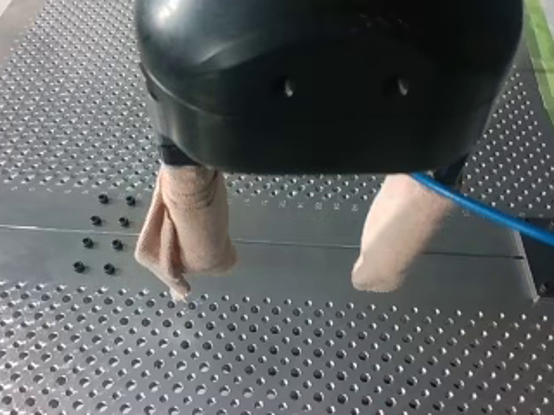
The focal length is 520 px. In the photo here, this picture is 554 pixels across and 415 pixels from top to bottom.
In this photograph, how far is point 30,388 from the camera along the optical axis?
17.65 inches

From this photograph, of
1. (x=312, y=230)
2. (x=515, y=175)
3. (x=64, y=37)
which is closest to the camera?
(x=312, y=230)

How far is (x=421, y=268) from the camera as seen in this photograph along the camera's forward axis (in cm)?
54.1

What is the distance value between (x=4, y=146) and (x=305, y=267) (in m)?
0.40

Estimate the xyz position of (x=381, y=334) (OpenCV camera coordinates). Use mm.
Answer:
(98, 119, 490)

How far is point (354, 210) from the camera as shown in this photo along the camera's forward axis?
1.943 ft

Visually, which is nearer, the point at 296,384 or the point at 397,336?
the point at 296,384

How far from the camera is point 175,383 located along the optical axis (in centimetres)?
45.5

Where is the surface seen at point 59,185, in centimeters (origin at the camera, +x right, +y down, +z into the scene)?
(-25.0, -2.5, 60.5)

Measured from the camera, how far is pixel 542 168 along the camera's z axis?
642 millimetres

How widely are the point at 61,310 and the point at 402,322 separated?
1.068 ft

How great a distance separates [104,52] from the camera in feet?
2.55

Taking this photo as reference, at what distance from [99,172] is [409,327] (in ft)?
1.28

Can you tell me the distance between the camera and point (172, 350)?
0.47 meters

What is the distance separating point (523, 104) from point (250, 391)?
537mm

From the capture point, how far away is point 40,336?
0.48 metres

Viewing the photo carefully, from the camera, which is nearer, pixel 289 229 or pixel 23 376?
pixel 23 376

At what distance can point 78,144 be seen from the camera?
0.65 metres

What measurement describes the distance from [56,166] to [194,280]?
0.24m

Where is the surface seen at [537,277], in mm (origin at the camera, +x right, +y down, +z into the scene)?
(261, 70, 532)

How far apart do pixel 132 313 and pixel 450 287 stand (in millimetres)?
314

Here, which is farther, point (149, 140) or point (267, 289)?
point (149, 140)

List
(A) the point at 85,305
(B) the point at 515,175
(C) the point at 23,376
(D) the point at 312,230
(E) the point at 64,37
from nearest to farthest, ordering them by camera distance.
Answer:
1. (C) the point at 23,376
2. (A) the point at 85,305
3. (D) the point at 312,230
4. (B) the point at 515,175
5. (E) the point at 64,37
